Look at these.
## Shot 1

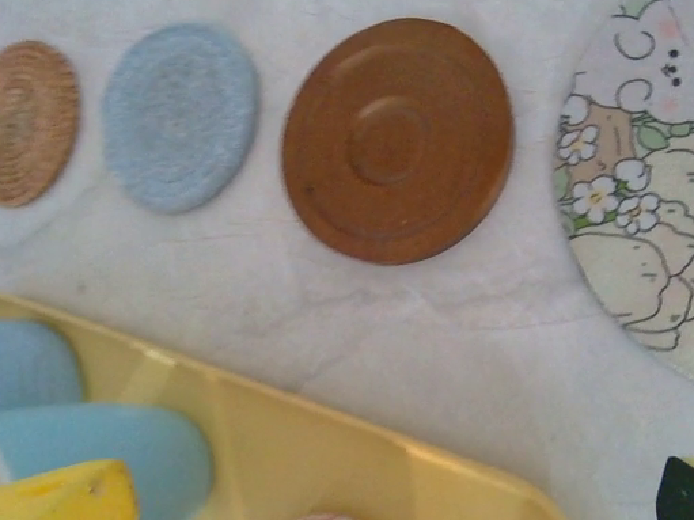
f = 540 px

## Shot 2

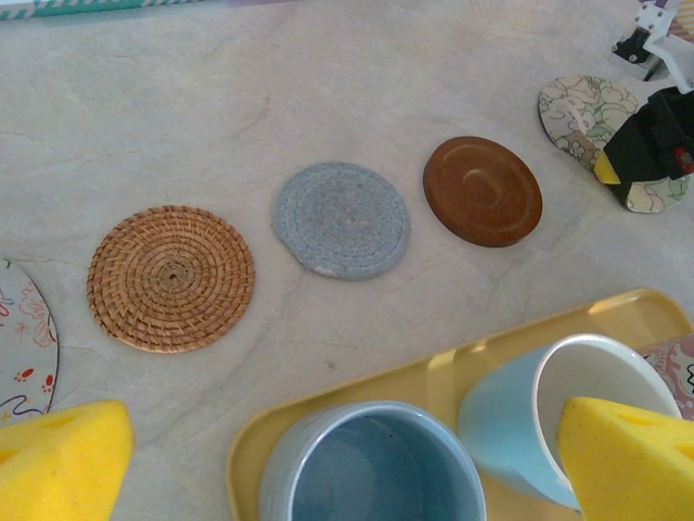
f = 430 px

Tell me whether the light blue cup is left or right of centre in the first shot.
Left.
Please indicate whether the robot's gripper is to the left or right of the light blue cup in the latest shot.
Left.
